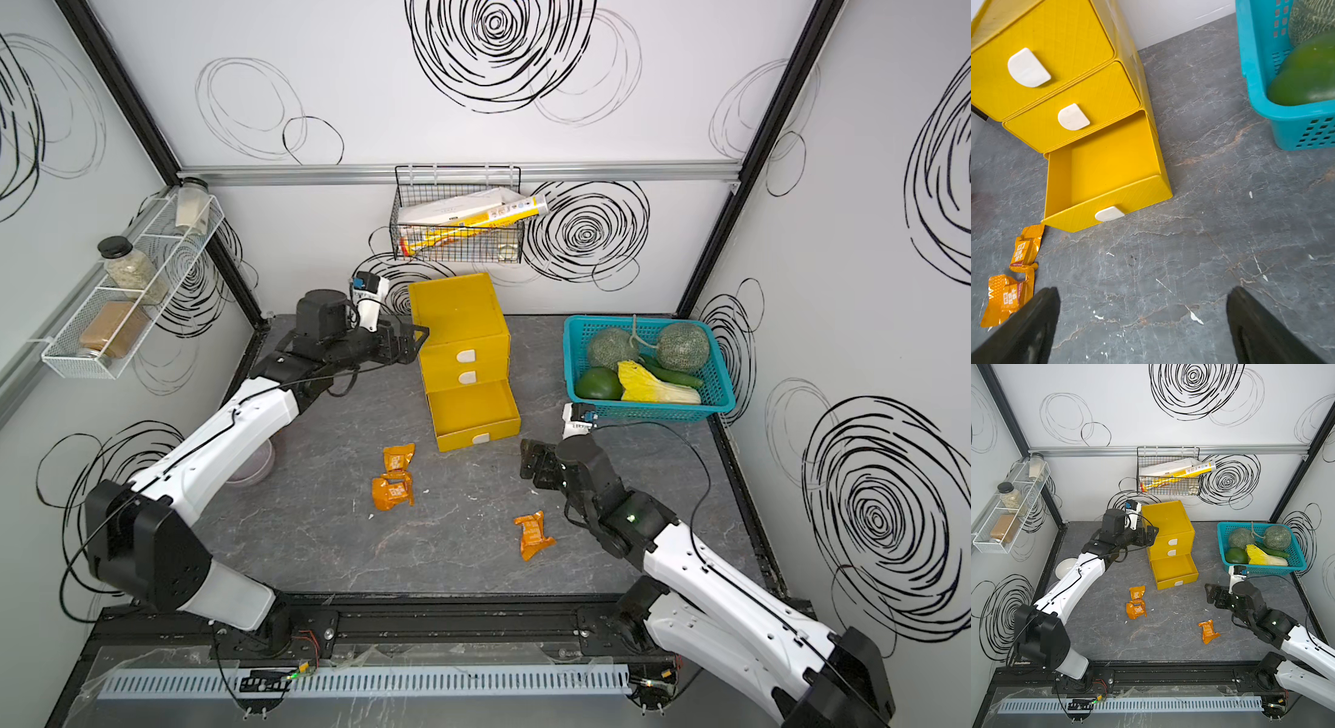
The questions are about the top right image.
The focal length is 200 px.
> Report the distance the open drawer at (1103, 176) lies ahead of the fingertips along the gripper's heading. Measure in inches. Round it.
About 10 in.
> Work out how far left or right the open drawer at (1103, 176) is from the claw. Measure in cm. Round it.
Roughly 7 cm to the left for the open drawer at (1103, 176).
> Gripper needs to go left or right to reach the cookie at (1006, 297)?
Left.
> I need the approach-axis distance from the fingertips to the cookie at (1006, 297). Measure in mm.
Looks like 142 mm.
